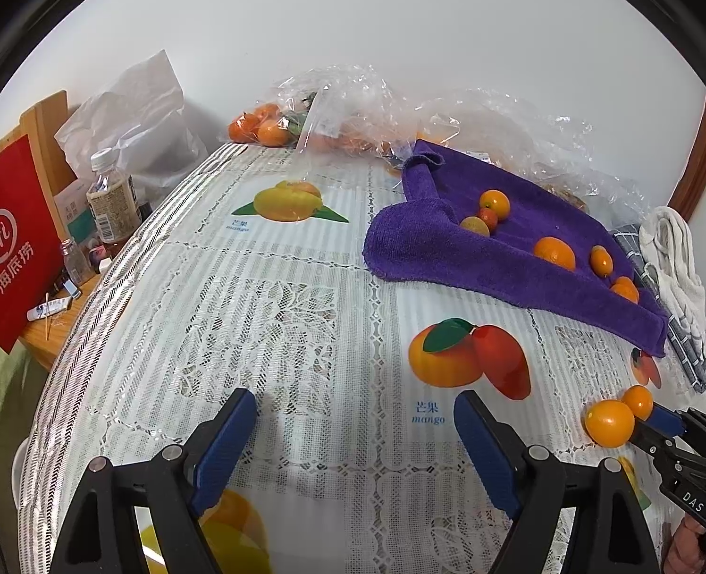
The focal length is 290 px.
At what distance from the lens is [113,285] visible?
0.14m

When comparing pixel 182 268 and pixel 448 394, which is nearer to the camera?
pixel 448 394

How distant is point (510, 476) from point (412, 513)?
0.183 feet

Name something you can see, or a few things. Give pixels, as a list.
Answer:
- bottle (112, 196)
- red paper bag (11, 243)

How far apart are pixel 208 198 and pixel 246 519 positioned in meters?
0.23

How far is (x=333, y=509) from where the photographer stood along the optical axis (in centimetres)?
8.8

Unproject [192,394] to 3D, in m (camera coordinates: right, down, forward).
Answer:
(-0.071, 0.046, 0.108)

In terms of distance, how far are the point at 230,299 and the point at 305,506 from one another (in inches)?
4.34

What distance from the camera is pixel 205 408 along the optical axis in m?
0.10

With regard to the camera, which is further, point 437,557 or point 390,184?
point 390,184

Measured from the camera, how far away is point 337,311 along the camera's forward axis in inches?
6.20

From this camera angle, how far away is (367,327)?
0.15 meters

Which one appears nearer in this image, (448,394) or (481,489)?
(481,489)

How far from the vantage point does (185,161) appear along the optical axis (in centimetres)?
36.5

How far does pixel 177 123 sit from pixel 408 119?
0.32 m

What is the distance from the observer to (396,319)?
6.34 inches

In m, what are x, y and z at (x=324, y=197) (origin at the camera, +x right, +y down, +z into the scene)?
(-0.024, -0.077, 0.241)

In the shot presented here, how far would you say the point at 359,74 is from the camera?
290 millimetres
